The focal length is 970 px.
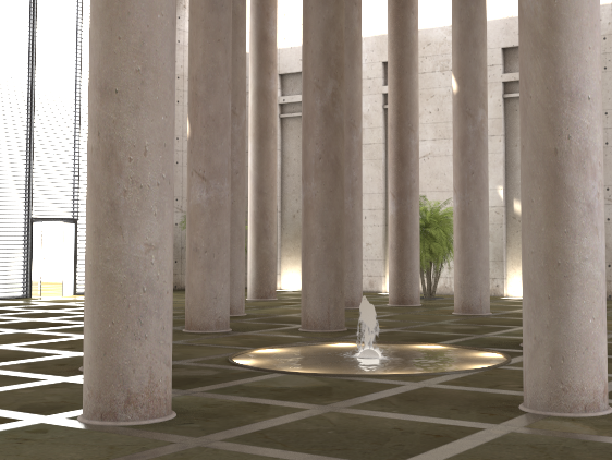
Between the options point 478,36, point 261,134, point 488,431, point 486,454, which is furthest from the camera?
point 261,134

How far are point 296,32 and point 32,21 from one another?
873cm

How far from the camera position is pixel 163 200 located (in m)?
8.96

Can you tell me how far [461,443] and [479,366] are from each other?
15.8 feet

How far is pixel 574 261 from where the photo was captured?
29.4 ft

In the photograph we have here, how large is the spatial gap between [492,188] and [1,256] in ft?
46.8

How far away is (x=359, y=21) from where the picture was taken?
23.7 metres

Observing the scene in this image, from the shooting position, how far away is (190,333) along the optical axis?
57.2ft

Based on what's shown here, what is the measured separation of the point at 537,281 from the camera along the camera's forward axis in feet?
29.9

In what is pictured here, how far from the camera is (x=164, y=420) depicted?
8.91 metres

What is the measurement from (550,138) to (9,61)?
22.4 metres

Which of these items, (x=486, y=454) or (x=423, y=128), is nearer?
(x=486, y=454)

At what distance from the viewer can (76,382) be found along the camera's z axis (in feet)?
37.5

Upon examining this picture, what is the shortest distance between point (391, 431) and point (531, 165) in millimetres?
2860

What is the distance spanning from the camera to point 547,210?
29.6 ft

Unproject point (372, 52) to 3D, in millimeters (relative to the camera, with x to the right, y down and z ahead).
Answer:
(2162, -5712, 30839)

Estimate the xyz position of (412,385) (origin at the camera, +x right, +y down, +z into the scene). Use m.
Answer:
(1.20, 1.74, 10.94)

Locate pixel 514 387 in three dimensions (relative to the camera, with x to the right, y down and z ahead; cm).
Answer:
(231, 174, 1071)

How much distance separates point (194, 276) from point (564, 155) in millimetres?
9784

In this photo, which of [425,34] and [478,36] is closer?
[478,36]

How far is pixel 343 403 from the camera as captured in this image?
974 centimetres

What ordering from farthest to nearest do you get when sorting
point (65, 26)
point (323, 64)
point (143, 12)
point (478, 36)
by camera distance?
point (65, 26)
point (478, 36)
point (323, 64)
point (143, 12)
